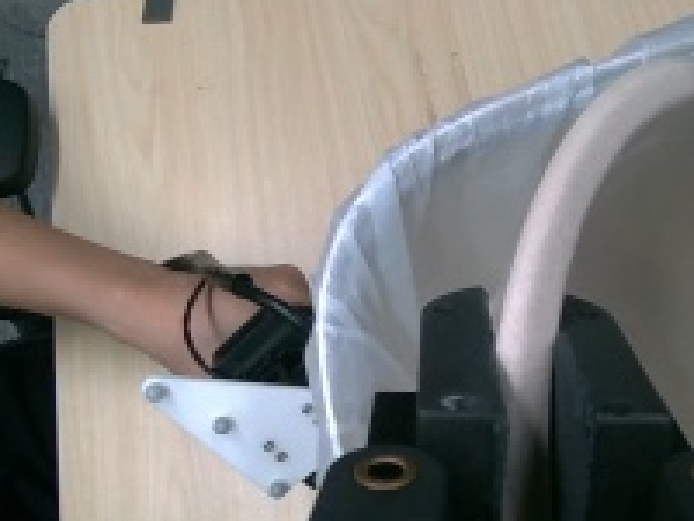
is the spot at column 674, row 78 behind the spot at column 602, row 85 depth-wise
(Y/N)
N
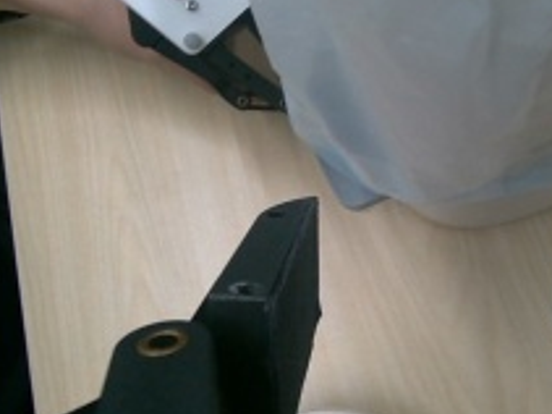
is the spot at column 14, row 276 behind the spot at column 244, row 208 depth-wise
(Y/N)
Y
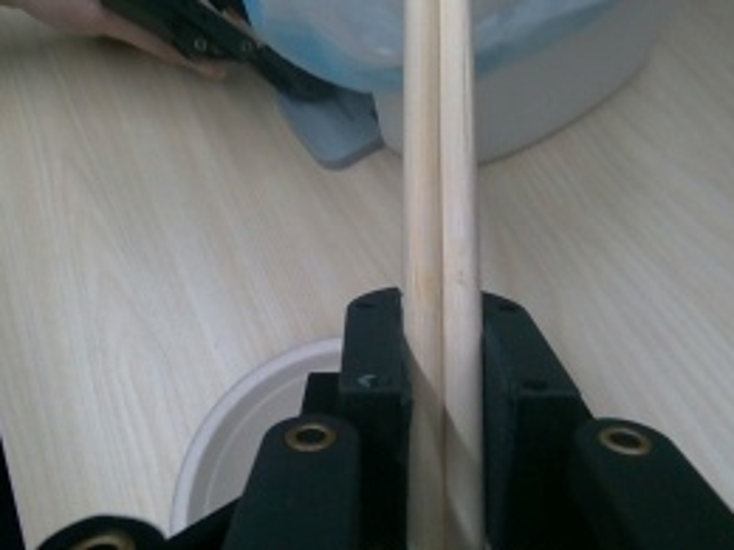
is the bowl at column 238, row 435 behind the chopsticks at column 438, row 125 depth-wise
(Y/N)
Y
